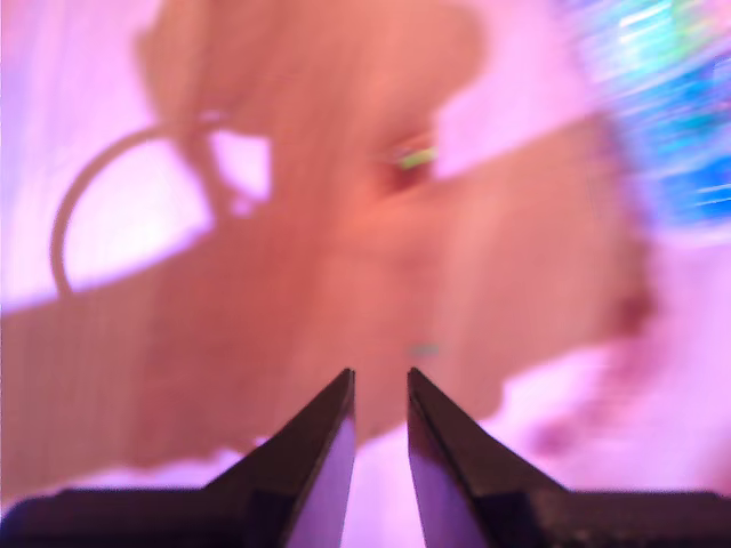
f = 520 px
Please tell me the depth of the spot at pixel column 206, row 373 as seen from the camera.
15.6 centimetres
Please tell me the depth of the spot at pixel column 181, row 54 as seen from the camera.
14.0 centimetres
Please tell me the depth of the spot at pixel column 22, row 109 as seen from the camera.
13.7 centimetres
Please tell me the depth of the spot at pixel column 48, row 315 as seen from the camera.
14.8 centimetres
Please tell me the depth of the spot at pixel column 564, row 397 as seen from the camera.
17.2 centimetres
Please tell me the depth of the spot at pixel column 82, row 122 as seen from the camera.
14.0 centimetres
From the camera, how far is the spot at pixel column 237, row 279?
15.2 centimetres
